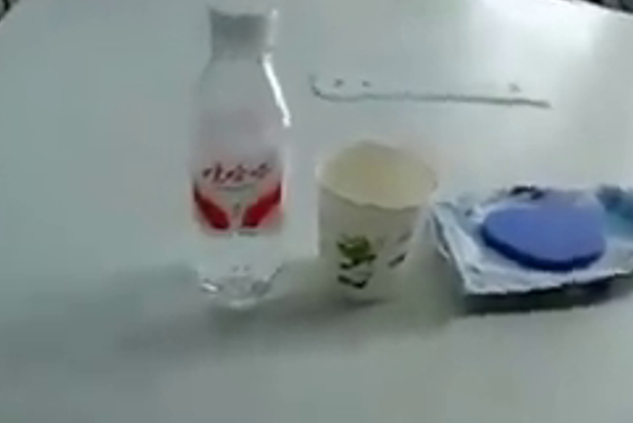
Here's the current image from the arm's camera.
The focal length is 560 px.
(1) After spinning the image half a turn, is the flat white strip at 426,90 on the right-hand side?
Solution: no
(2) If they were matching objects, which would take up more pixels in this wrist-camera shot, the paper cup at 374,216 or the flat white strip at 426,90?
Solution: the paper cup
